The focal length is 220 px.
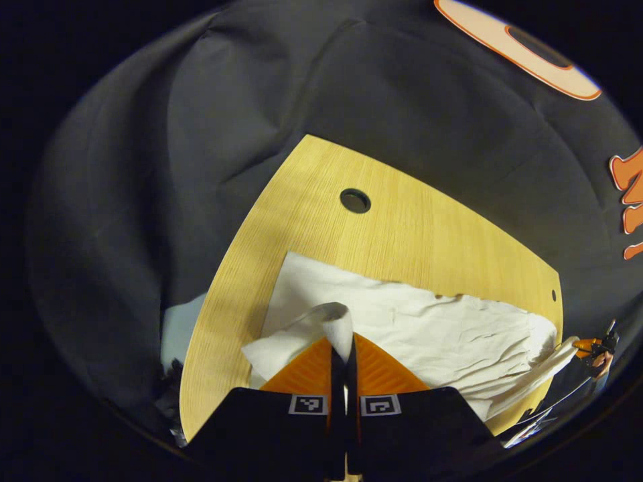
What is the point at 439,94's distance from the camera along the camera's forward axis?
207mm

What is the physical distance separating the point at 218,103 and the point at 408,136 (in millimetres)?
329

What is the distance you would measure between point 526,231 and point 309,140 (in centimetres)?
60.5

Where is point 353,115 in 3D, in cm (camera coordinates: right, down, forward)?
(5.1, -25.2, 31.5)

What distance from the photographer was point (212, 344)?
20.3cm

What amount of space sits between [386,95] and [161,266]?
2.483 ft

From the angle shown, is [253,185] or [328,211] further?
[253,185]

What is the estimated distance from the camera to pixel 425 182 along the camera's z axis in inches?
16.14

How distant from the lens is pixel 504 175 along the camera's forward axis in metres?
0.276

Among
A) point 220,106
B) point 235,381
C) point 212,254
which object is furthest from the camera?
point 212,254

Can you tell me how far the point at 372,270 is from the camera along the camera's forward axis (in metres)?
0.298

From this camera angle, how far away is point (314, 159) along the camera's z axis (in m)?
0.378

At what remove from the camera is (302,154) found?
37.7cm

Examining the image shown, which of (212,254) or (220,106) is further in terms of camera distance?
(212,254)

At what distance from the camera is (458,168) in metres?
0.328

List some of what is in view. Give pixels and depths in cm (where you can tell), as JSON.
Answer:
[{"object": "cuff", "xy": [334, 322]}, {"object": "counter", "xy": [411, 233], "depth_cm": 34.8}]

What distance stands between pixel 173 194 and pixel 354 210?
1.218 feet

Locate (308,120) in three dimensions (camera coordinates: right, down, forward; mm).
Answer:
(-32, -265, 357)
